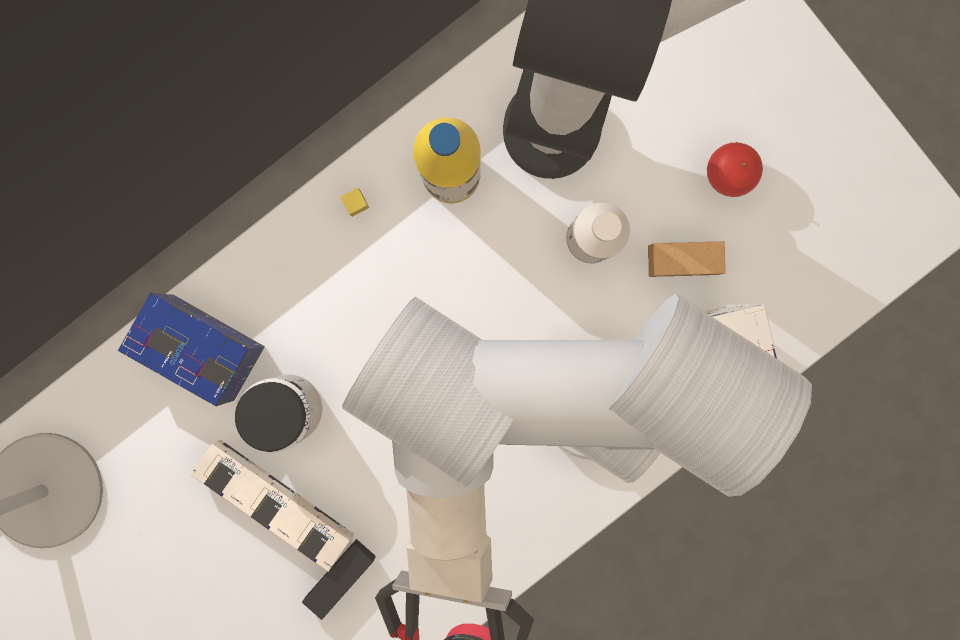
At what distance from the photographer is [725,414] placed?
0.600 metres

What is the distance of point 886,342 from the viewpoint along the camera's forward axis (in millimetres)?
1993

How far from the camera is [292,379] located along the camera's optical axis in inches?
40.36

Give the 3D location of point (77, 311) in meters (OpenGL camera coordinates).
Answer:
(-0.873, 0.018, -1.954)

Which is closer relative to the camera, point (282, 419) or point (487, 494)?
point (282, 419)

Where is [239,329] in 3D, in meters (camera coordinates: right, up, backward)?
(-0.288, -0.011, -1.079)

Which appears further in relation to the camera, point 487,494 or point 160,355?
point 487,494

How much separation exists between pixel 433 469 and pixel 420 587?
0.139 metres

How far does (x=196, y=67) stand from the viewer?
52.72 inches

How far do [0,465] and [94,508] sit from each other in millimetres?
122

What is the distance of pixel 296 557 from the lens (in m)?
1.078

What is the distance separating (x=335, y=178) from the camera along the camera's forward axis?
1.079 meters

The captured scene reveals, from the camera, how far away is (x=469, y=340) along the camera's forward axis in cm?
66.9

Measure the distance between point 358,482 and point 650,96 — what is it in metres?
0.580

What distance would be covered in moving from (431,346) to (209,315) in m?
0.514

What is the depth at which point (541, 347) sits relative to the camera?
25.83 inches

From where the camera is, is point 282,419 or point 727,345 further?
point 282,419
